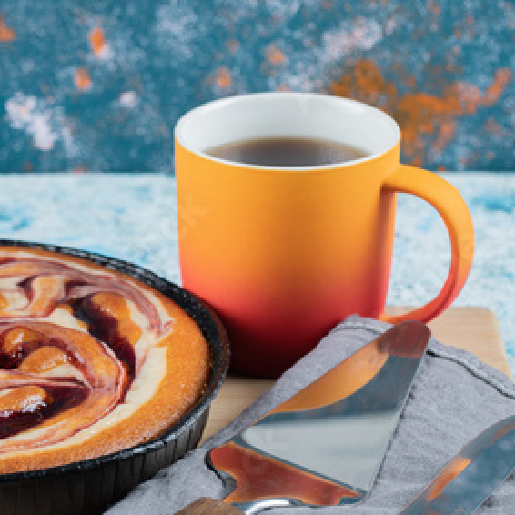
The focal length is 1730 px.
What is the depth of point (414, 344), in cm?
63.3
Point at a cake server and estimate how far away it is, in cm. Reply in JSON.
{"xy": [279, 468], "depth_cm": 57.4}
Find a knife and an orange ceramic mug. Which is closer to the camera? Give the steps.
Knife: at (435, 514), depth ≈ 54.5 cm
Orange ceramic mug: at (299, 224), depth ≈ 63.0 cm
Depths: 54.5 < 63.0
Closer to the camera: knife
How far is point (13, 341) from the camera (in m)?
0.614
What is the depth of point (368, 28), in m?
0.885
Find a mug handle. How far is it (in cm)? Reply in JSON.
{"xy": [454, 226], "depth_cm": 63.2}
